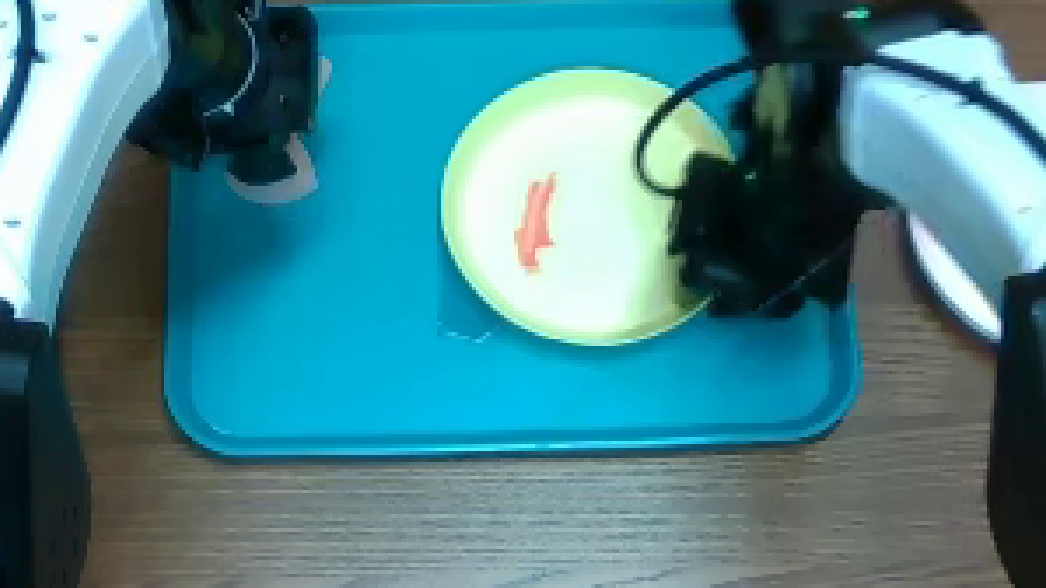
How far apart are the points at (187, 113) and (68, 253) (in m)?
0.225
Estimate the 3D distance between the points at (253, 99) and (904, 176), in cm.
32.2
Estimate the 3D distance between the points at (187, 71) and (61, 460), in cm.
25.9
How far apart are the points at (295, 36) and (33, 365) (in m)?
0.356
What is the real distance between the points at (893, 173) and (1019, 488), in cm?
16.4
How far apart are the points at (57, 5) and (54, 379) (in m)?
0.161
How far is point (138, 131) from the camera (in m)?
0.817
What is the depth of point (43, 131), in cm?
56.2
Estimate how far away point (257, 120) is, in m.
0.804
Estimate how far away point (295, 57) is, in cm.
80.5
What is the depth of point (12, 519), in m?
0.519
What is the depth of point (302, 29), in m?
0.807
